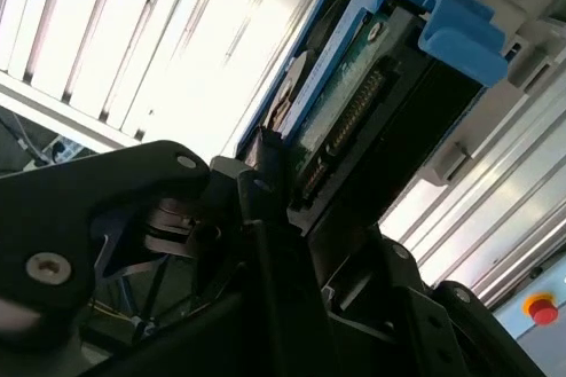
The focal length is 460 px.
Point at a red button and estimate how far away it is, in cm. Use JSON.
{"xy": [544, 313], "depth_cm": 51.5}
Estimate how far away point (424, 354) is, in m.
0.084
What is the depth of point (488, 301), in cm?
58.9
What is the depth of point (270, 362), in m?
0.068
